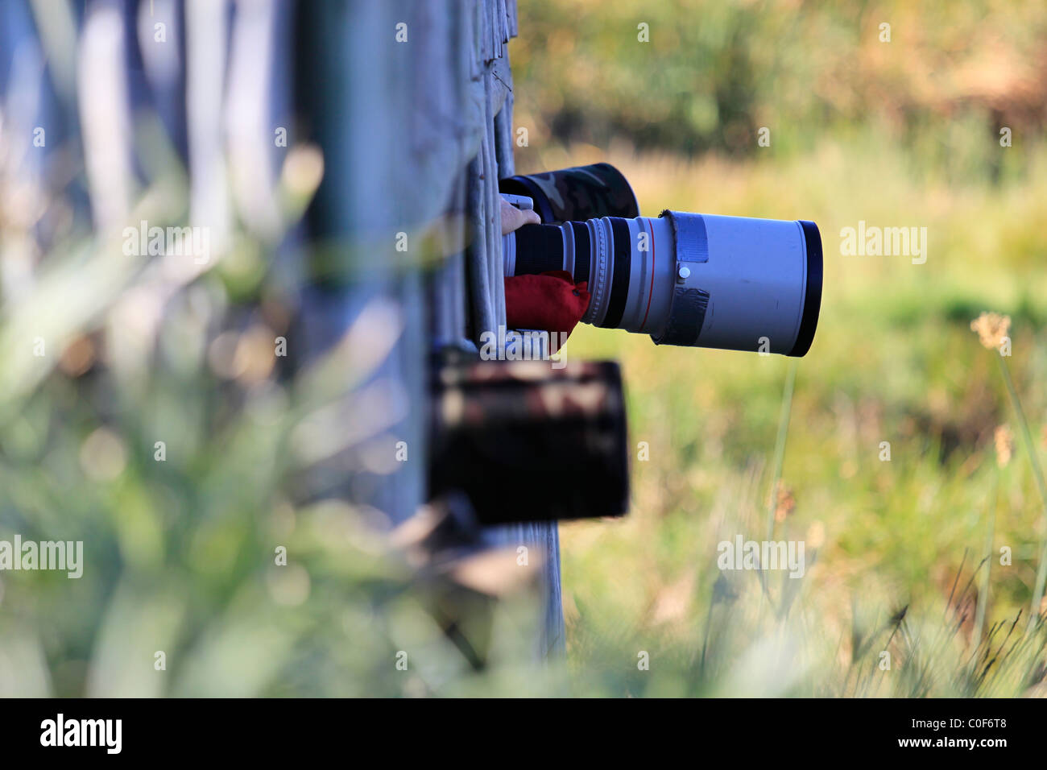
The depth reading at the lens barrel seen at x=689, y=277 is 1413 millimetres.
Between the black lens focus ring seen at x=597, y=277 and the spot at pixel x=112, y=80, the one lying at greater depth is the black lens focus ring seen at x=597, y=277.
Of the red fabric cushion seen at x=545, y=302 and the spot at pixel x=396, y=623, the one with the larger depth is the red fabric cushion seen at x=545, y=302.
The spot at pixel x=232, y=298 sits 928 millimetres from the camera.
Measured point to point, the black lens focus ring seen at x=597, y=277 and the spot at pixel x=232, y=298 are 584 millimetres apart.
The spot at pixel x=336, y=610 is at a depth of 870 millimetres.
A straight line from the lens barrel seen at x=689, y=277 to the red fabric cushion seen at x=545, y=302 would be 156 millimetres long.
